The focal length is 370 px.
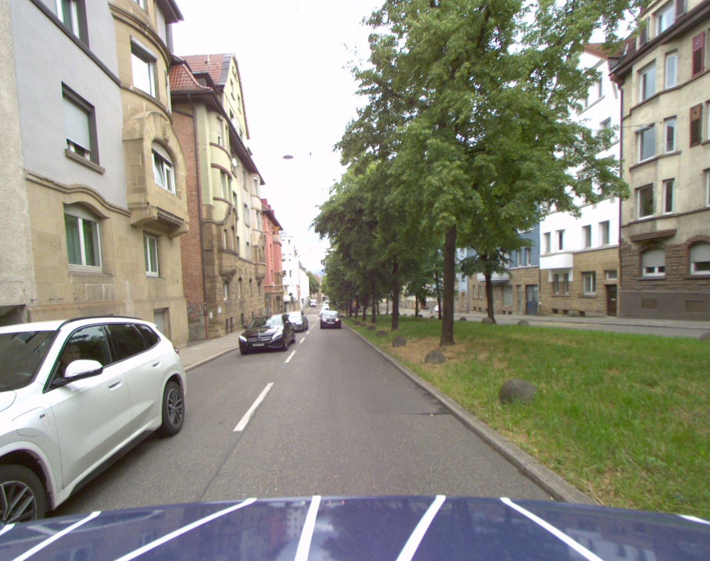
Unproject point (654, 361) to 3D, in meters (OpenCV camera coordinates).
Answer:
(4.31, 1.22, 5.79)

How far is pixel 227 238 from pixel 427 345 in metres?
17.7

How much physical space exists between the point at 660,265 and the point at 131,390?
84.8 feet

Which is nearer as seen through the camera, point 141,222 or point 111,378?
point 111,378

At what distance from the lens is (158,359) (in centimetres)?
457

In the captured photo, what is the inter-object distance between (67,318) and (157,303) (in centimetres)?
509

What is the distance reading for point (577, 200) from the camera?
28.1 meters

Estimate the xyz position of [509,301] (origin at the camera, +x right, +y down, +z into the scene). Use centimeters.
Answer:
(1470, 220, 3770)

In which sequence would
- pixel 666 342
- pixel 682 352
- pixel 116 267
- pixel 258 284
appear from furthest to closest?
pixel 258 284 > pixel 116 267 > pixel 666 342 > pixel 682 352

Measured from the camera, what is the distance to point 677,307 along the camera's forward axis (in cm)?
2051

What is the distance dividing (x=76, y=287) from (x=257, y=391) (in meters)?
6.57

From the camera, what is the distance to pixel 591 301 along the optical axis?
2657cm

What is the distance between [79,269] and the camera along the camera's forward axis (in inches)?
381

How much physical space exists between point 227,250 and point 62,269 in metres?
13.8

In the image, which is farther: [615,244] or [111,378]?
[615,244]

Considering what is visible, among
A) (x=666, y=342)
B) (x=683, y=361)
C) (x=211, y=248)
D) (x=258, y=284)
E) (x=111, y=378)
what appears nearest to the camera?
(x=111, y=378)

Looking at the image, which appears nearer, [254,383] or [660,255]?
[254,383]

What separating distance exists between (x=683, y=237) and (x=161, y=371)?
82.4ft

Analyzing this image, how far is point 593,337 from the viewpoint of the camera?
868 cm

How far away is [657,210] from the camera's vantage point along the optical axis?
71.3 feet

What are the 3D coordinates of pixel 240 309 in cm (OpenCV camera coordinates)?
(-886, 221, 2713)

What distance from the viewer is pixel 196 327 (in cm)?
2113

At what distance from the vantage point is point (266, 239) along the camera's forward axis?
37.1m
